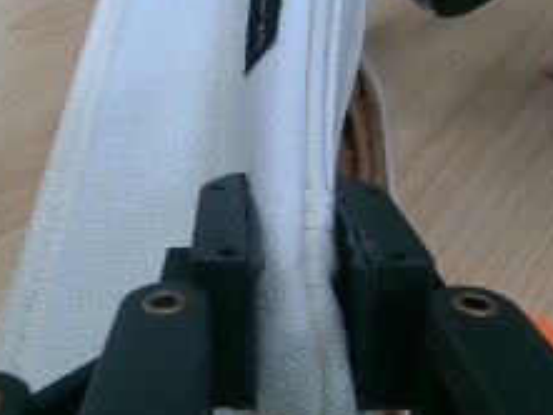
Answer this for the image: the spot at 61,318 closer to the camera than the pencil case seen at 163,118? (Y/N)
Y.
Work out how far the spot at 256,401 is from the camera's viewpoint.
8.9 centimeters.
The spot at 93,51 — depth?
21.2 centimeters.
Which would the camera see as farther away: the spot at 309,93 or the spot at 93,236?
The spot at 93,236.
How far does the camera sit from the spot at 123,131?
19.5 centimeters.
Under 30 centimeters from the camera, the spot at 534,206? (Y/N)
Y.
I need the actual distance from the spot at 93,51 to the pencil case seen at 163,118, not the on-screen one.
4.4 centimeters.
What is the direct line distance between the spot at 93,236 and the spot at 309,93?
9.0 centimeters.
